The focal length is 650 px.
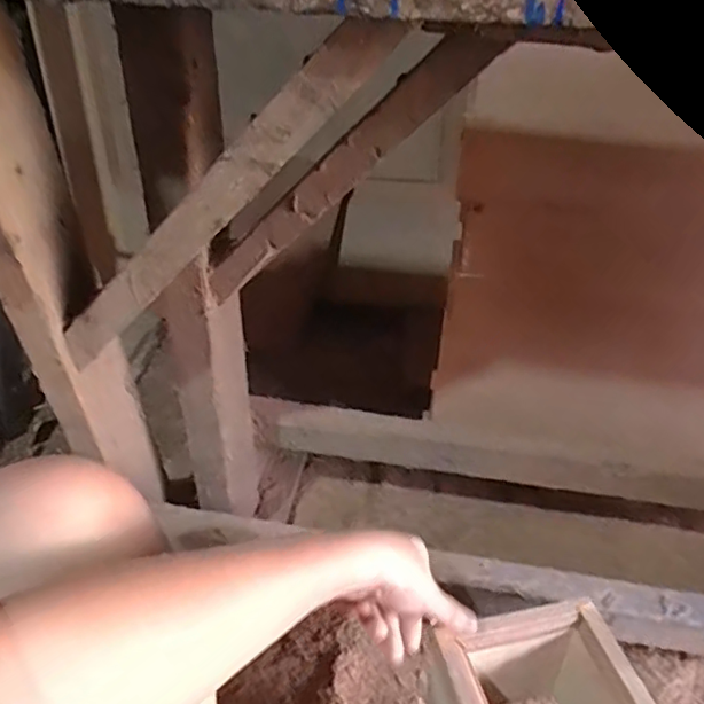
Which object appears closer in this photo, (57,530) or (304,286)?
(57,530)

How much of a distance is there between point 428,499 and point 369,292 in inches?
14.42

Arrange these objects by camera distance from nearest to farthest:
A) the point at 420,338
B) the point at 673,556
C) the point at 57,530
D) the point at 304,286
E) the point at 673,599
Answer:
the point at 57,530 < the point at 673,599 < the point at 673,556 < the point at 304,286 < the point at 420,338

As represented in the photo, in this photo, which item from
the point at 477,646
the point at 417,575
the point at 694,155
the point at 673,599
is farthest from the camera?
the point at 694,155

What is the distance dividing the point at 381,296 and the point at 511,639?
66.8cm

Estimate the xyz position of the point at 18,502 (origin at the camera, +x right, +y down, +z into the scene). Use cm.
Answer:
(-20.7, 9.4, 40.2)

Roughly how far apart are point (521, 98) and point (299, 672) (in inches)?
28.28

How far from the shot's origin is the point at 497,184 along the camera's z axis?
723mm

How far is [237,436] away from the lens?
0.78 meters

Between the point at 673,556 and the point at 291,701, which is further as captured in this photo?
the point at 673,556

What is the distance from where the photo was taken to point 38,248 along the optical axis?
20.60 inches

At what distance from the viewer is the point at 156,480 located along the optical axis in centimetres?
76.9

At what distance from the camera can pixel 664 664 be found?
76.8 cm

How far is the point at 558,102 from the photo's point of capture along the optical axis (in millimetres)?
729

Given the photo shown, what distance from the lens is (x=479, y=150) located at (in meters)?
0.70

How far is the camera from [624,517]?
0.91 m

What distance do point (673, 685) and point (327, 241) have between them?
750 millimetres

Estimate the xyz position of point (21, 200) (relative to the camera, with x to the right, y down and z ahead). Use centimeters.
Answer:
(-25.6, -11.7, 50.1)

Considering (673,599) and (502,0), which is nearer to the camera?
(502,0)

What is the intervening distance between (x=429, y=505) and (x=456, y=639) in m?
0.41

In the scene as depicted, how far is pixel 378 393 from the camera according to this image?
1199 mm

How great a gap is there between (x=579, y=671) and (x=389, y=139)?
18.86 inches

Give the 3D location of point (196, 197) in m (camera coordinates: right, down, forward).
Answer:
(-0.111, -0.110, 0.463)
